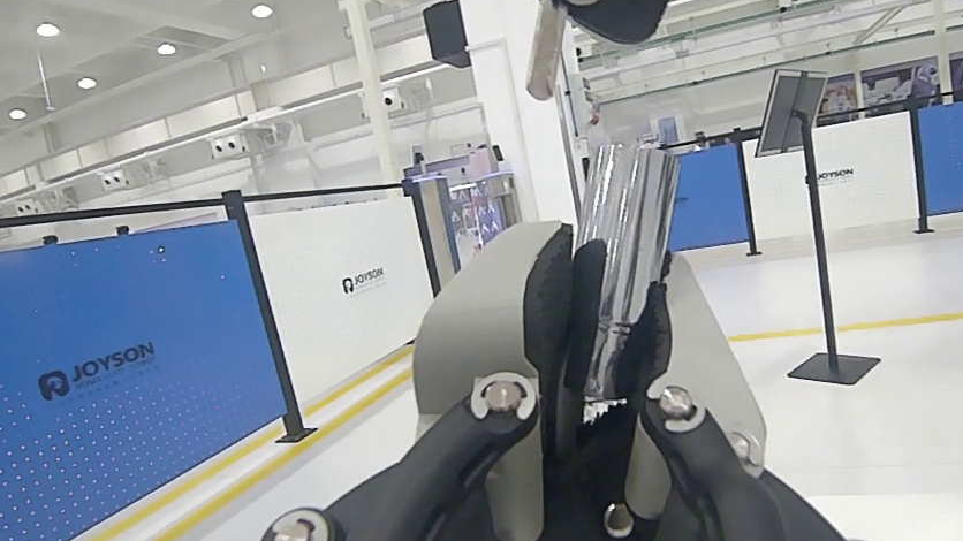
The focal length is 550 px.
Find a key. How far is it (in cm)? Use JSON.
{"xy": [545, 52], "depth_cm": 13.7}
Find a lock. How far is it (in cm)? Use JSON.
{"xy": [624, 271], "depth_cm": 11.2}
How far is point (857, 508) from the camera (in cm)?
45.8
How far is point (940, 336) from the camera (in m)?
2.406
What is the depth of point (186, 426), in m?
2.155
